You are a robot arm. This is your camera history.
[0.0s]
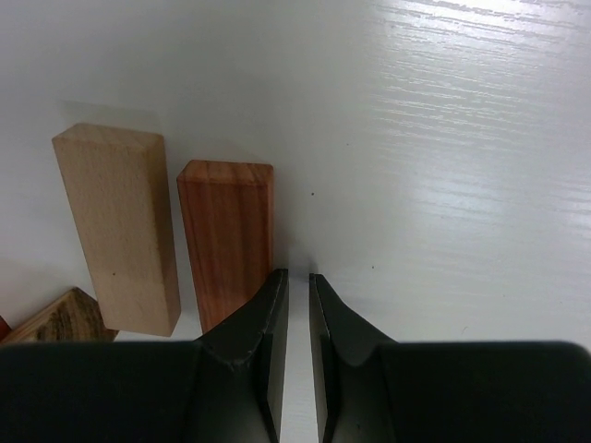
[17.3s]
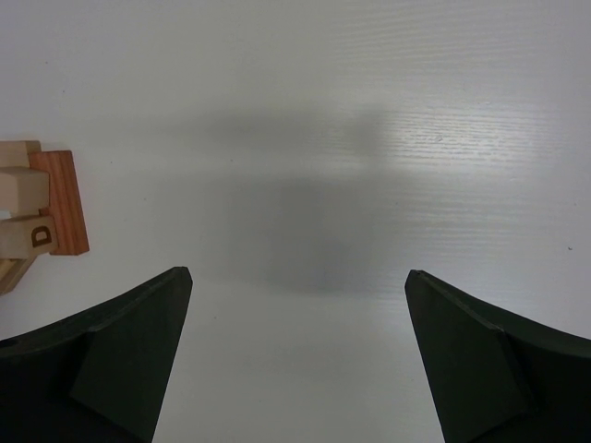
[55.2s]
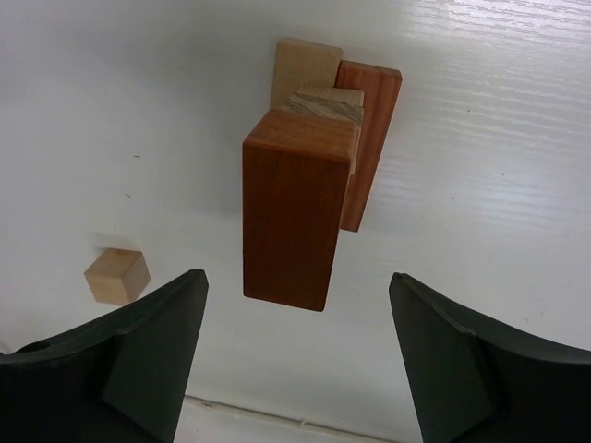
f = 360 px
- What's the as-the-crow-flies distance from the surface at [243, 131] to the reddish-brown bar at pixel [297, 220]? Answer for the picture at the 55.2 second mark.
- 115 millimetres
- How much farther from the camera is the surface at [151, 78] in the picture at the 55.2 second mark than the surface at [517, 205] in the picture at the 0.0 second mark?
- 71 millimetres
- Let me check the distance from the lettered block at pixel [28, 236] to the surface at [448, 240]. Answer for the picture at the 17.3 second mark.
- 319 millimetres
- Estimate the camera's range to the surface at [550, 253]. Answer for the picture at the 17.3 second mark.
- 254 millimetres
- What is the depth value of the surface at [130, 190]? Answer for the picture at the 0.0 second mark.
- 118 millimetres
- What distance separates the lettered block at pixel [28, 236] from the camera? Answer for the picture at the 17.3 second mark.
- 278 millimetres
